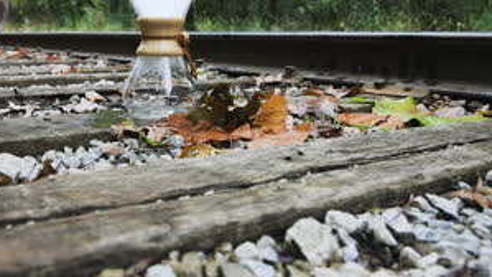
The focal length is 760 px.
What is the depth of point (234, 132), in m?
1.10
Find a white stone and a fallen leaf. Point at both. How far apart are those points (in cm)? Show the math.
White stone: pixel (313, 239), depth ≈ 75.2 cm
Fallen leaf: pixel (418, 112), depth ≈ 132.3 cm
Gap across the image ≈ 32.1 cm
Depth gap = 132.3 - 75.2 = 57.1 cm
Straight-line distance = sqrt(gap across the image^2 + depth gap^2) = sqrt(32.1^2 + 57.1^2) = 65.5 cm
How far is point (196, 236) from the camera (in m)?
0.74
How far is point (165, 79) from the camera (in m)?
1.31
